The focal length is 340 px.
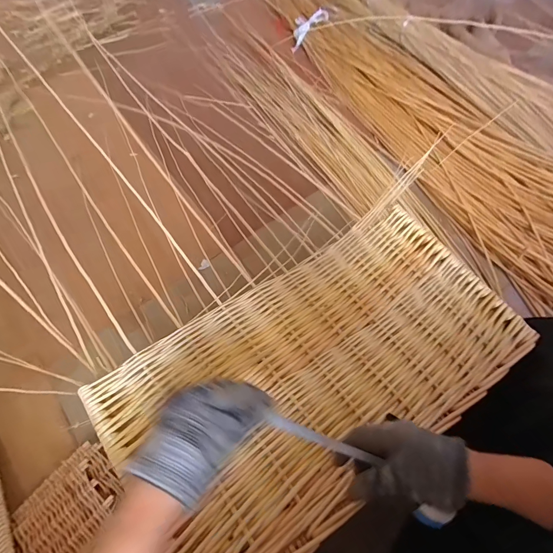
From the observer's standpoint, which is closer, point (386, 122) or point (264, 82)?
point (386, 122)

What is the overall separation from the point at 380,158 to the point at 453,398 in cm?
81.3

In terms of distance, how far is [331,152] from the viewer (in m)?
1.075

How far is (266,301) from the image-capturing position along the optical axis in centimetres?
52.3

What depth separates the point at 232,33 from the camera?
135.5 cm

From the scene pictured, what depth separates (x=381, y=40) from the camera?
1.166 meters

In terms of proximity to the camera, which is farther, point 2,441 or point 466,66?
point 466,66

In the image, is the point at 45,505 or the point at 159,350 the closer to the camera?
the point at 159,350

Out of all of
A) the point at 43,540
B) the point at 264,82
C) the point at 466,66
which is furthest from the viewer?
the point at 264,82

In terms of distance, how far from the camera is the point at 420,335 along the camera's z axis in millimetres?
475

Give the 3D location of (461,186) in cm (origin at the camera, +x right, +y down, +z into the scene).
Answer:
(51.3, -24.5, 90.0)

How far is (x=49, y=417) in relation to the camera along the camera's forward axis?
36.53 inches

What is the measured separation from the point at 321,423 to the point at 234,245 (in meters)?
0.667

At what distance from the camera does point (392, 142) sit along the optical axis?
1041mm

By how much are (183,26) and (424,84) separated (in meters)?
0.938

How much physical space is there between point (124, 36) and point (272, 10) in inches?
24.51

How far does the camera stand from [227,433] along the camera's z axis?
0.272 meters

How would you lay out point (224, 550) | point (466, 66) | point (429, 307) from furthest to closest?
point (466, 66) > point (429, 307) > point (224, 550)

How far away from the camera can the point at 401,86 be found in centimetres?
107.2

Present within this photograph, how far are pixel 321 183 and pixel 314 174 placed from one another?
40 millimetres

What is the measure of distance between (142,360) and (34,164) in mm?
1080

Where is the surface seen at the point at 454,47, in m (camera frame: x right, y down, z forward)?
(0.542, -0.685, 1.021)

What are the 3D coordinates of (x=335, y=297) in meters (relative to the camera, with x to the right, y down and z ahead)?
(0.095, 0.036, 0.524)
